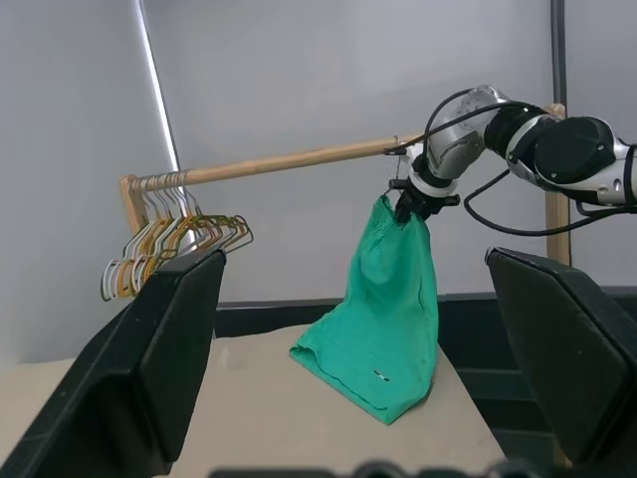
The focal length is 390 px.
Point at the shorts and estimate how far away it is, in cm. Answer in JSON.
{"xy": [383, 309], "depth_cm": 65.4}
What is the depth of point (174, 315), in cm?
7.0
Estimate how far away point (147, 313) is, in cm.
6.8
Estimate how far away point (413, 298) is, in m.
0.60
